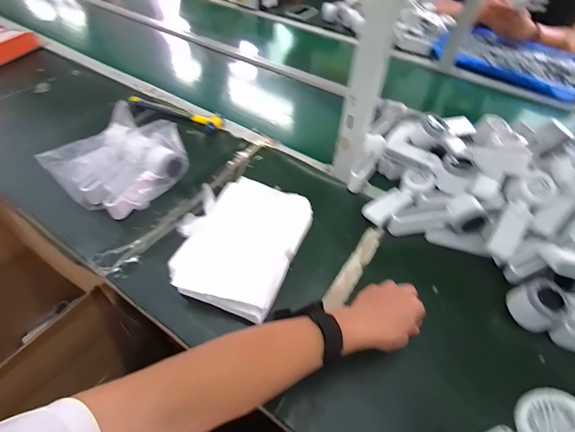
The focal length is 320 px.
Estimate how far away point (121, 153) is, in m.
0.56
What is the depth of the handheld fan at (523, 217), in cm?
53.7
